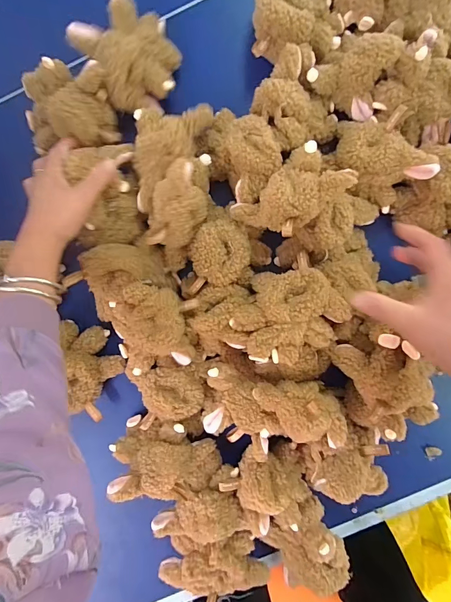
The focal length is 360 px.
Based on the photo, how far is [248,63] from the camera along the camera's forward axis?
474 mm

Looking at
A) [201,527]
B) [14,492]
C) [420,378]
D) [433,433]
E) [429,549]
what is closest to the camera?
[14,492]

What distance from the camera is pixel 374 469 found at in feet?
1.492

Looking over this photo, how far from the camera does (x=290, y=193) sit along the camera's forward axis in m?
0.385

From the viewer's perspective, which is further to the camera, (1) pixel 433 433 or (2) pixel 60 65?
(1) pixel 433 433

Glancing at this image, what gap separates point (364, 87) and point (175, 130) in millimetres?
229

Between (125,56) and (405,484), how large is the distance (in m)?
0.672

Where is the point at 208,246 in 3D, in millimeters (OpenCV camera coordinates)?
(-21, -66, 425)

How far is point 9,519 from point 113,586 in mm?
414

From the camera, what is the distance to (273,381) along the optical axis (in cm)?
46.1

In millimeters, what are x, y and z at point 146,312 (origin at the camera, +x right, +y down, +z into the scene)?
(-97, 14, 432)

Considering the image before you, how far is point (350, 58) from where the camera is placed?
1.365 ft

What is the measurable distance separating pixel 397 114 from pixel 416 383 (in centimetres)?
31.1

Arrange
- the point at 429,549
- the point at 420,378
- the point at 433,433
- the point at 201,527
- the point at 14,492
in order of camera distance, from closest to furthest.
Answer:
the point at 14,492 < the point at 420,378 < the point at 201,527 < the point at 433,433 < the point at 429,549

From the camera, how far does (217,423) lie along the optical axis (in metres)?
0.441

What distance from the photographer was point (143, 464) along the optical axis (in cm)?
44.0

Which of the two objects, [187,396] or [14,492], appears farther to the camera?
[187,396]

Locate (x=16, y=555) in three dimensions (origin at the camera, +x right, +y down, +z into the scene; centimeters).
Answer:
(-11.9, 14.4, 20.0)

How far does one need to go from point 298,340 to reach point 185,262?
0.564 feet

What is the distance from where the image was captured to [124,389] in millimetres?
512

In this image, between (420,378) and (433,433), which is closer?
(420,378)

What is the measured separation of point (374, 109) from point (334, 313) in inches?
10.31

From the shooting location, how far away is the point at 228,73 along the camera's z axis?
1.577ft
